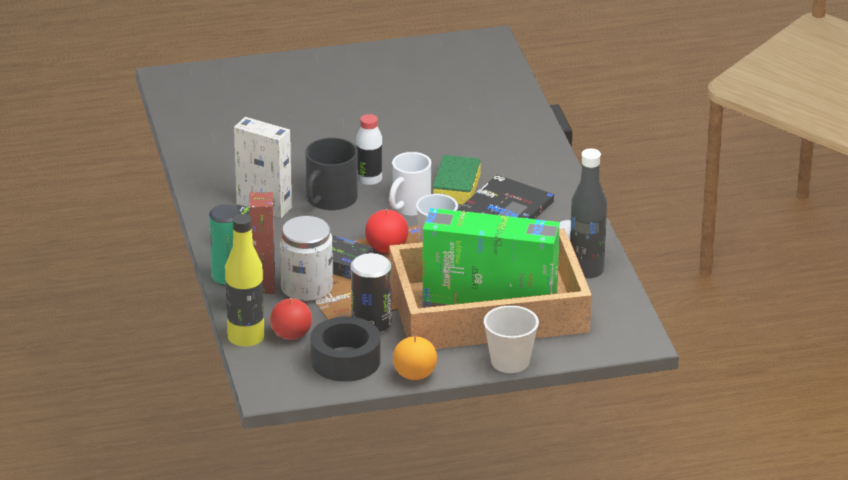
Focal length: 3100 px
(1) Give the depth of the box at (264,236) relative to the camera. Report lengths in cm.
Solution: around 514 centimeters
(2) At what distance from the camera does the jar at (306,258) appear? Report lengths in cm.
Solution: around 513 centimeters
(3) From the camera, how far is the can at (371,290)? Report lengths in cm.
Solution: around 505 centimeters
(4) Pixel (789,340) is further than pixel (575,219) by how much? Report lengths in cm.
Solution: around 120 centimeters
